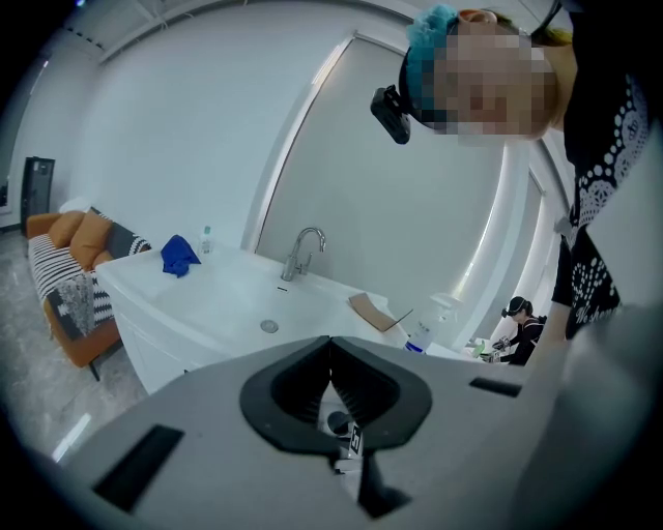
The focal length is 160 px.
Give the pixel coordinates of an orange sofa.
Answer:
(91, 346)

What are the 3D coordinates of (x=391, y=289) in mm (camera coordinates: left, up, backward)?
(-421, -187, -1003)

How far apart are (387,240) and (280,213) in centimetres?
65.1

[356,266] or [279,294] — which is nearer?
[279,294]

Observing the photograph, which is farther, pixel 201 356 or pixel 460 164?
pixel 460 164

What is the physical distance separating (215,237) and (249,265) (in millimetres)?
242

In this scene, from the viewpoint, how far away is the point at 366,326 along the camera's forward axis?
56.4cm

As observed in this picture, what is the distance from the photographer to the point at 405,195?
845mm

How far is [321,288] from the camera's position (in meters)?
0.705

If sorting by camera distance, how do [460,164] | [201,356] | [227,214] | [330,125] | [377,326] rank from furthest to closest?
[460,164] > [330,125] > [227,214] > [377,326] > [201,356]

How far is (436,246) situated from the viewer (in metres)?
0.951

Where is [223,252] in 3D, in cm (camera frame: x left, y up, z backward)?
(49.6, 4.6, -65.4)

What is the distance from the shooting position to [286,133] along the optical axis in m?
0.649

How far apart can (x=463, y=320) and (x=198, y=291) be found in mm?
1646

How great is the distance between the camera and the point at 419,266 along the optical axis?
3.208 ft

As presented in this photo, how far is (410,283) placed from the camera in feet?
3.299

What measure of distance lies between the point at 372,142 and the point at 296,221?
25.11 inches

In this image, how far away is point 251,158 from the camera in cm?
59.2
